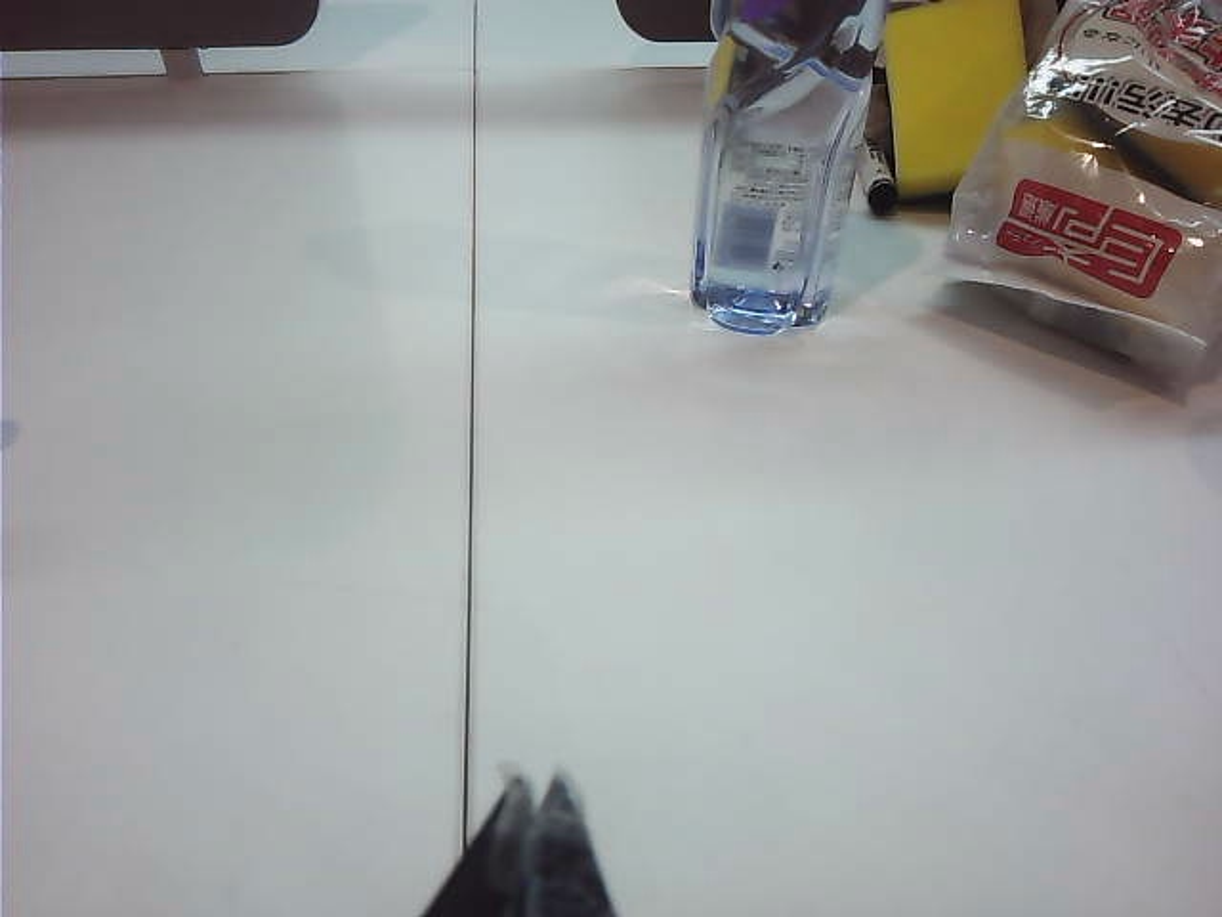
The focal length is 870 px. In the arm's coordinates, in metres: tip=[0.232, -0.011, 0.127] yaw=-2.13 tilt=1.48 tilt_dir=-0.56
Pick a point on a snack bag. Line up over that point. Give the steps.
Snack bag: at (1089, 199)
Where the gripper would land: below the image
Gap right in the image ~ 0.174 m
Gap up in the image ~ 0.262 m
Image right, in the arm's axes = (cos(yaw), sin(yaw)) = (cos(-2.13), sin(-2.13)) = (-0.531, -0.848)
Image up, in the arm's axes = (-sin(yaw), cos(yaw)) = (0.848, -0.531)
Move = gap right * image right + gap up * image up = 0.174 * (-0.531, -0.848) + 0.262 * (0.848, -0.531) = (0.130, -0.287) m
New position = tip + move = (0.232, -0.011) + (0.130, -0.287) = (0.362, -0.298) m
Distance to move = sqrt(0.130**2 + (-0.287)**2) = 0.315 m
Lined up to begin with (within 0.02 m)? 0.315 >= 0.02, so no
